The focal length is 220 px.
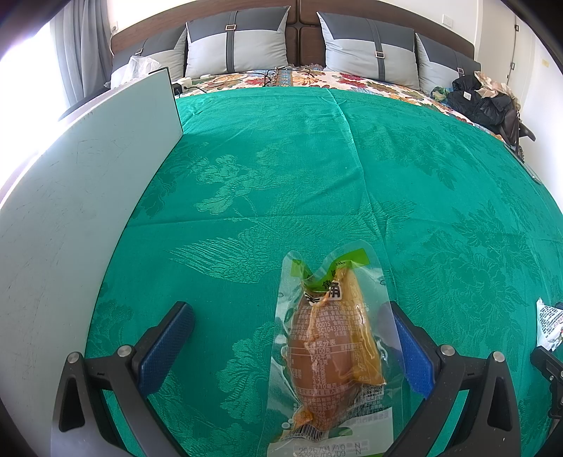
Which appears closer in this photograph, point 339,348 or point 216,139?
point 339,348

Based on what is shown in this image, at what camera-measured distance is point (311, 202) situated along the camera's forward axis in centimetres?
15.8

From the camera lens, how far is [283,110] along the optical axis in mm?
274

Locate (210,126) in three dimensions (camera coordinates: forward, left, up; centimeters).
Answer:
(25.0, 9.9, 15.7)

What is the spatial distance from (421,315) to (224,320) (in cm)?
11.4

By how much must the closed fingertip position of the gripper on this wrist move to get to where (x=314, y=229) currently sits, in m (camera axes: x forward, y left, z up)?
(0.013, -0.021, 0.043)

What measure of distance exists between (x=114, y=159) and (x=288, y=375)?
19.4 centimetres

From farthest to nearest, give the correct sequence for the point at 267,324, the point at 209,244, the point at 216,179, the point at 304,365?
1. the point at 216,179
2. the point at 209,244
3. the point at 267,324
4. the point at 304,365

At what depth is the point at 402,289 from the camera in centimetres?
11.6

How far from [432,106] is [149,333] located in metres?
1.06

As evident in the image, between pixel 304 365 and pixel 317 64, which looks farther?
pixel 317 64

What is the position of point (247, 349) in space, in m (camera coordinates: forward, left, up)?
(0.100, 0.019, -0.055)

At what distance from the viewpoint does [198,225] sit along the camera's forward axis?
0.15 m

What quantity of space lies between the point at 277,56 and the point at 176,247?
1.14 m

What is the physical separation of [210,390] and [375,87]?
1.04 metres

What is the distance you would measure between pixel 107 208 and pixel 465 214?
0.32 meters

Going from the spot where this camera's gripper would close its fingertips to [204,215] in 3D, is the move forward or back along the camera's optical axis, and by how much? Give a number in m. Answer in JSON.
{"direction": "forward", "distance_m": 0.022}

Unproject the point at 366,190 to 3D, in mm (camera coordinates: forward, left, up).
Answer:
(167, -68, 43)

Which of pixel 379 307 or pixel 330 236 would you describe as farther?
pixel 330 236

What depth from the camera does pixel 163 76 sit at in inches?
6.28

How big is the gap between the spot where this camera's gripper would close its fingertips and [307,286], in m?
0.04

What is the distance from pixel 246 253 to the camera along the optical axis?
0.13 meters

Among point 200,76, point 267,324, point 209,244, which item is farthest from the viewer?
point 200,76

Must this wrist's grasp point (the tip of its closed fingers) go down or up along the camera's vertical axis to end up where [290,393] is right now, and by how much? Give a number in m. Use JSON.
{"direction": "down", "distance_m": 0.037}

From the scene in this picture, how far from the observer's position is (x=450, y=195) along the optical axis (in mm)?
170

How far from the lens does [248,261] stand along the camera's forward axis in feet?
0.42

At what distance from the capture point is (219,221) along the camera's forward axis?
5.86 inches
